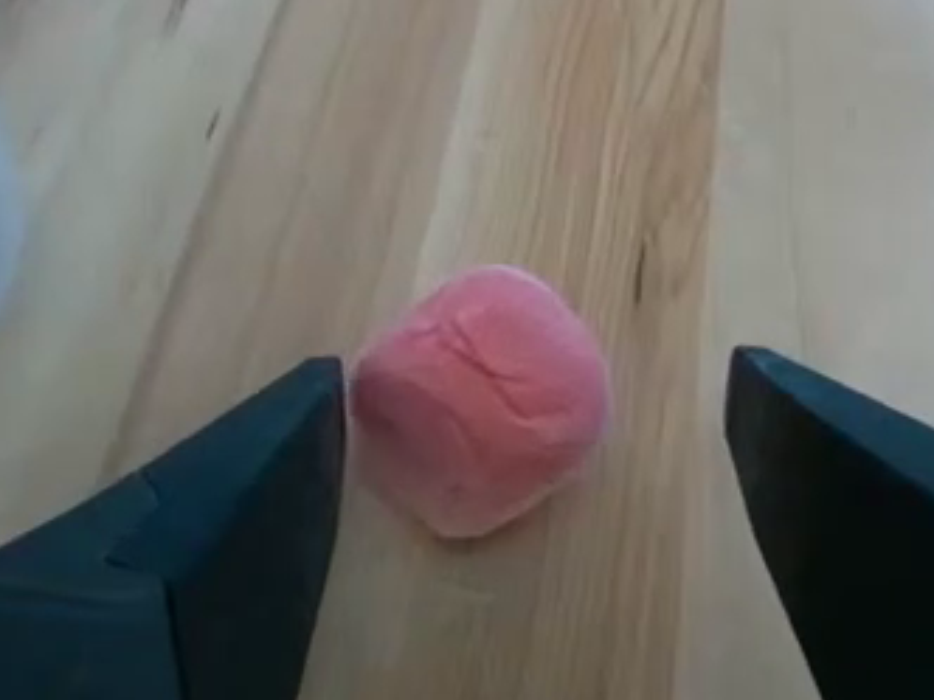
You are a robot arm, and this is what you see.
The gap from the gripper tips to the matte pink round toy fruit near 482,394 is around 0.2 inches.
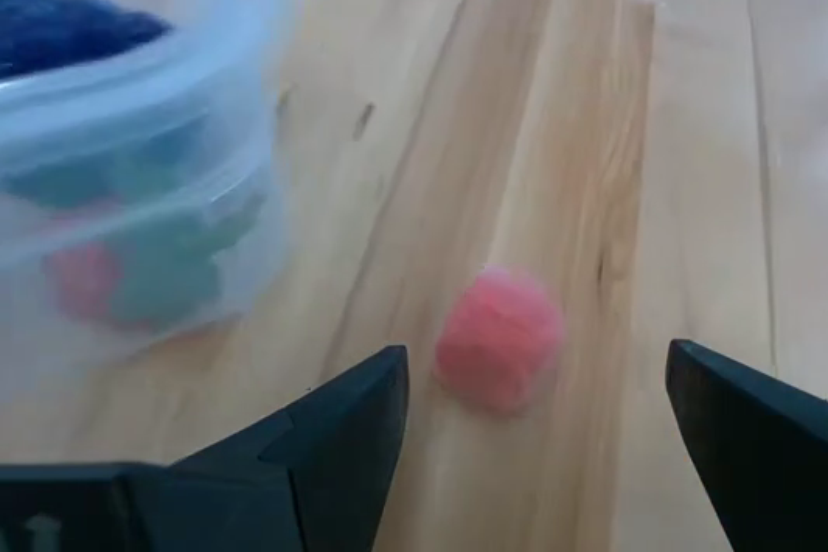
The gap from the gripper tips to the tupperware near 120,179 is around 3.1 inches.
